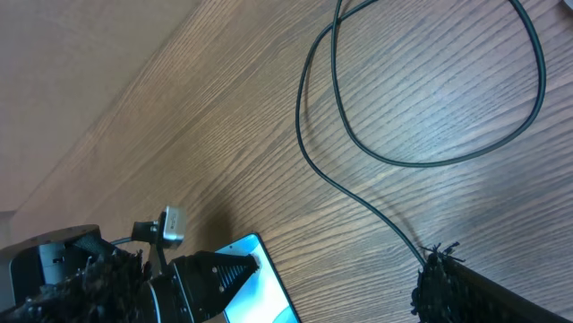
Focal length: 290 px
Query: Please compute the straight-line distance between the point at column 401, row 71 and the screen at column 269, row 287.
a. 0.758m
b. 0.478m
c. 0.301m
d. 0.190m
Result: c
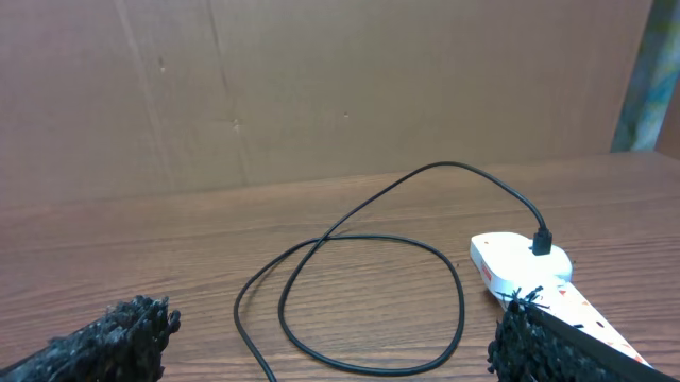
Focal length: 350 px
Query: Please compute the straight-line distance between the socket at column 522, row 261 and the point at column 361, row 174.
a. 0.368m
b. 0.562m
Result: a
